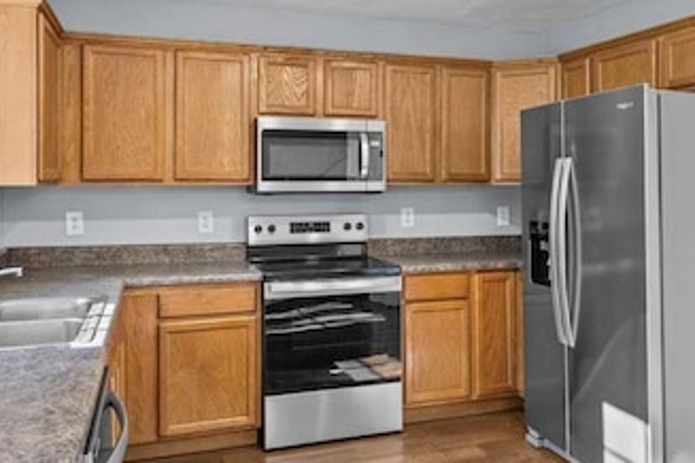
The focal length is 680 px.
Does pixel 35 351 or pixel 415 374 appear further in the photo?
pixel 415 374

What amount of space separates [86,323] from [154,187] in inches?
65.4

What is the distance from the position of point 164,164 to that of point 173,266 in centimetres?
58

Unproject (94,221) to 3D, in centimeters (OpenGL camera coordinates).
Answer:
(-142, 6, -385)

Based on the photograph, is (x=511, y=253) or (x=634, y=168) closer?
(x=634, y=168)

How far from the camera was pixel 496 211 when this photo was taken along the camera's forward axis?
4647 millimetres

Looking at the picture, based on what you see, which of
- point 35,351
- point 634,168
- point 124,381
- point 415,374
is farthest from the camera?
point 415,374

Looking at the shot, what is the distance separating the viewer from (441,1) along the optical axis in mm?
3862

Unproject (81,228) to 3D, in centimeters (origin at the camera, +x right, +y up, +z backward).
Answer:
(-149, 3, -383)

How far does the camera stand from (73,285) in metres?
3.10

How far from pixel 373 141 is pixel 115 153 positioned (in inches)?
55.5

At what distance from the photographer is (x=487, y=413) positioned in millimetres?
4104

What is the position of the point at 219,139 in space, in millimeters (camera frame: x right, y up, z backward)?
(-702, 517, -3716)

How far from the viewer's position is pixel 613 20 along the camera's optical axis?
3992mm

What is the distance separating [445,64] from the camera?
161 inches

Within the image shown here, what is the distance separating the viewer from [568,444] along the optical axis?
329 cm

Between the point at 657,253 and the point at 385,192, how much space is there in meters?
1.92

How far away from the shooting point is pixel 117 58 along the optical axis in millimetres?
3525

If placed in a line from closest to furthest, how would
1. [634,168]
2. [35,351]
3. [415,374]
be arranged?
[35,351] < [634,168] < [415,374]

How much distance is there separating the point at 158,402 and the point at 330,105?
1839 millimetres

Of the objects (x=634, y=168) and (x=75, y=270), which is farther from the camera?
(x=75, y=270)

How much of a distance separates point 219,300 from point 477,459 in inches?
59.3

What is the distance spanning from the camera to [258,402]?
3590 mm
